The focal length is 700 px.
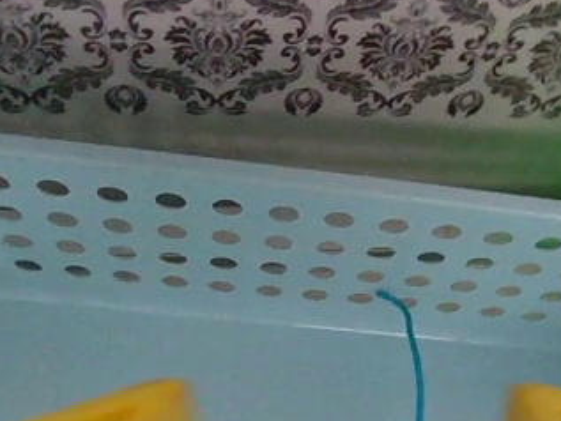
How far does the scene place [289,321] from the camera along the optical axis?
0.767 feet

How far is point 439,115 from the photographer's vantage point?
25.1 cm

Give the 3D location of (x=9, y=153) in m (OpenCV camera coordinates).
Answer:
(-0.065, -0.014, 0.173)

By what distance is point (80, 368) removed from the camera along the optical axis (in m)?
0.226

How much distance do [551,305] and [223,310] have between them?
0.345 feet

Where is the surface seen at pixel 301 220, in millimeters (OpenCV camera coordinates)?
(6, 2, 188)

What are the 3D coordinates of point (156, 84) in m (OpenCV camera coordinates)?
(-0.040, -0.041, 0.228)

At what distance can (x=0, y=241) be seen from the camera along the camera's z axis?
0.208 m

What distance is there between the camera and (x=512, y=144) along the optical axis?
26.8cm

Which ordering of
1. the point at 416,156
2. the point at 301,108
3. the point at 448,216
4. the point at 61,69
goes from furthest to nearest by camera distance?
the point at 416,156 → the point at 301,108 → the point at 61,69 → the point at 448,216

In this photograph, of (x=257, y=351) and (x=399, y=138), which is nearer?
(x=257, y=351)

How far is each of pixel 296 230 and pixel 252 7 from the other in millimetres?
66

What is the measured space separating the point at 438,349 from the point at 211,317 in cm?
7.7

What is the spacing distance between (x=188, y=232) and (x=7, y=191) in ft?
0.156

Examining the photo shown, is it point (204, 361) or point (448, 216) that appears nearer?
point (448, 216)

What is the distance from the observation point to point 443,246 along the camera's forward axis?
0.193m

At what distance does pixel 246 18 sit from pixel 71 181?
0.228 ft

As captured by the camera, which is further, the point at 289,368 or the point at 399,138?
the point at 399,138

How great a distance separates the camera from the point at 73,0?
0.196 m

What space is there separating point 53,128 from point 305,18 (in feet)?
0.316

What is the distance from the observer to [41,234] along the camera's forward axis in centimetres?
20.4

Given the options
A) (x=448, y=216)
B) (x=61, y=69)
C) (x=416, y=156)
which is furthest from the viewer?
(x=416, y=156)

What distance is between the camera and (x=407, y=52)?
221 millimetres
